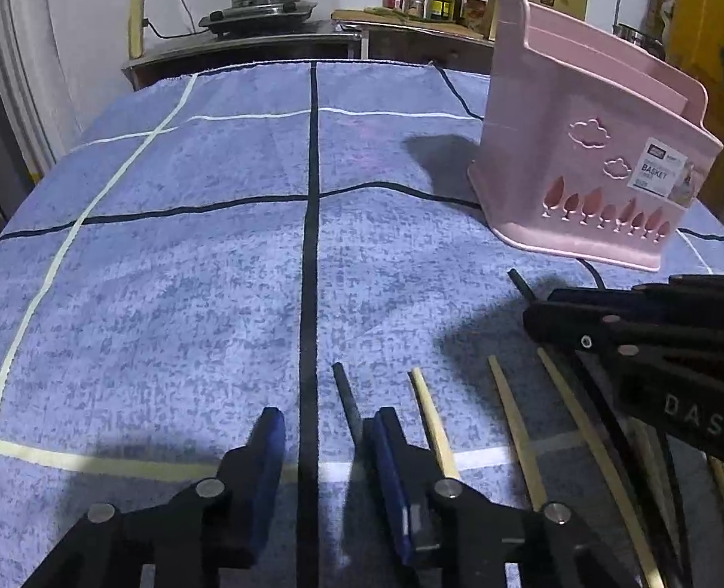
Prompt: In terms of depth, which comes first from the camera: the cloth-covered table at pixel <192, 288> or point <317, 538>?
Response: point <317, 538>

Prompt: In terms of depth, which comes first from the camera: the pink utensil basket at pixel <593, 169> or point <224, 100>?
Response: pink utensil basket at pixel <593, 169>

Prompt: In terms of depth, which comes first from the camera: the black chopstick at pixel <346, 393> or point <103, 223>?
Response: black chopstick at pixel <346, 393>

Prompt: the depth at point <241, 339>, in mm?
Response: 141

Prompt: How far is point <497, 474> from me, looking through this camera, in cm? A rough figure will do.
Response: 11

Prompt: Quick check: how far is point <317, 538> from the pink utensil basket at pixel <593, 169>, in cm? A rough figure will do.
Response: 21

